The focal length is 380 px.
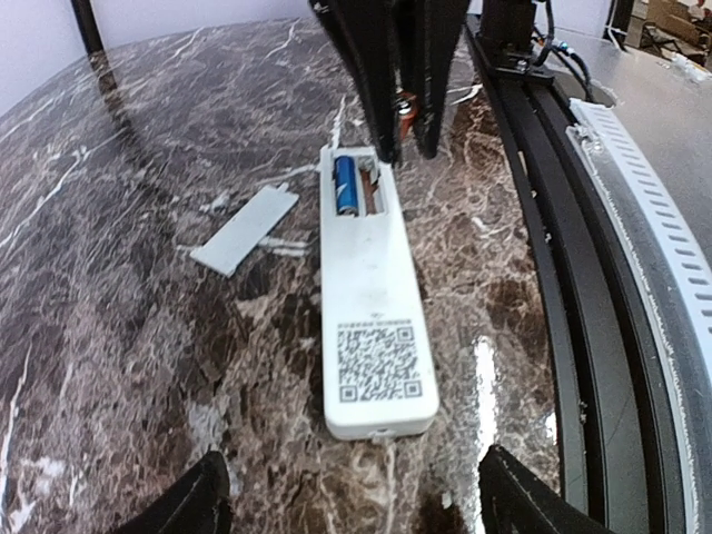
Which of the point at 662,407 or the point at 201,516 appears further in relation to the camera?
the point at 662,407

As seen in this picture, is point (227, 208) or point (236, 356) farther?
point (227, 208)

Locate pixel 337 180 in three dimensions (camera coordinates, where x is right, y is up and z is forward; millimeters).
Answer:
(-4, 42, 180)

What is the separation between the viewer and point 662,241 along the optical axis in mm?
170

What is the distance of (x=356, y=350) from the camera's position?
0.121 m

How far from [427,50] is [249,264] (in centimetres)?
12.1

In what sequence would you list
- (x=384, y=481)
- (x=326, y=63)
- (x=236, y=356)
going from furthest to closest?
(x=326, y=63) → (x=236, y=356) → (x=384, y=481)

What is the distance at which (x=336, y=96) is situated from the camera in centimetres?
28.8

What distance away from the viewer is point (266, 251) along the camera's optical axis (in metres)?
0.180

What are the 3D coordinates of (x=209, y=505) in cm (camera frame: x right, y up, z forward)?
(-3.4, -5.9, 7.9)

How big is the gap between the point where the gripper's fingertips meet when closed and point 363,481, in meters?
0.026

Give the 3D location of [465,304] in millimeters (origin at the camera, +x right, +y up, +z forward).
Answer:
(50, -15, 156)

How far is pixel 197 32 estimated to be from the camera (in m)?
0.500

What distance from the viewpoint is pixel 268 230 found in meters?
0.189

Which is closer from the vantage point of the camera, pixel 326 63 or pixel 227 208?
pixel 227 208

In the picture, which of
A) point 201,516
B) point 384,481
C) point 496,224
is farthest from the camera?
point 496,224

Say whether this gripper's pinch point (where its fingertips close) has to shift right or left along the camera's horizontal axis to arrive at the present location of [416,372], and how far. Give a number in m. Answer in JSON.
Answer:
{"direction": "right", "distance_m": 0.019}

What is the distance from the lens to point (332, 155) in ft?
0.640

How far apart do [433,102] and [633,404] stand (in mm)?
140

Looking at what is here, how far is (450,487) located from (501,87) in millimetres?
322

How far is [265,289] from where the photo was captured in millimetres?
165

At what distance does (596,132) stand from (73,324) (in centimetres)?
37.2

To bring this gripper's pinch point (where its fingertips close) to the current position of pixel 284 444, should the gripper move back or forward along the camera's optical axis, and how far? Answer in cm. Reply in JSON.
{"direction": "forward", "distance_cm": 2.9}

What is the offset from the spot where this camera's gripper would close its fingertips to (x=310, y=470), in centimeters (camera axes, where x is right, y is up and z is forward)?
(-1.4, -1.3, 2.3)

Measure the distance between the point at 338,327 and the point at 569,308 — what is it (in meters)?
0.110

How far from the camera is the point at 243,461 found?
11.7 cm

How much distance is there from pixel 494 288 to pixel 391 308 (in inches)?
2.30
